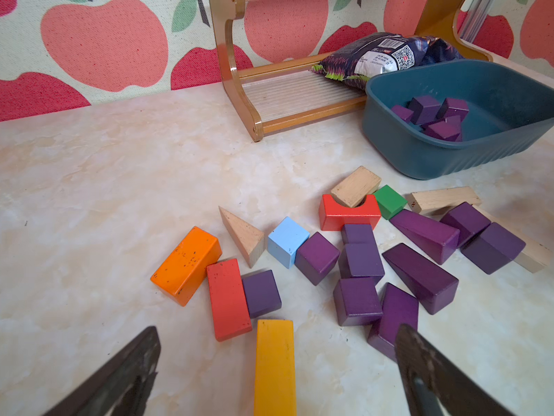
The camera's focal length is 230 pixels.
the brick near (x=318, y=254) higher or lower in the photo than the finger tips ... higher
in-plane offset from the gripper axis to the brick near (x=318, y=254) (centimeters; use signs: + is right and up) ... (4, -5)
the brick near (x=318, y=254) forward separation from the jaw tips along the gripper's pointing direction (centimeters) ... 11
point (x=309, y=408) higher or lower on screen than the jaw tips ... lower
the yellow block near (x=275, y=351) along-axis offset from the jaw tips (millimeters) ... 48
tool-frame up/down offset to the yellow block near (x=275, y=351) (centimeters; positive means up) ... -9
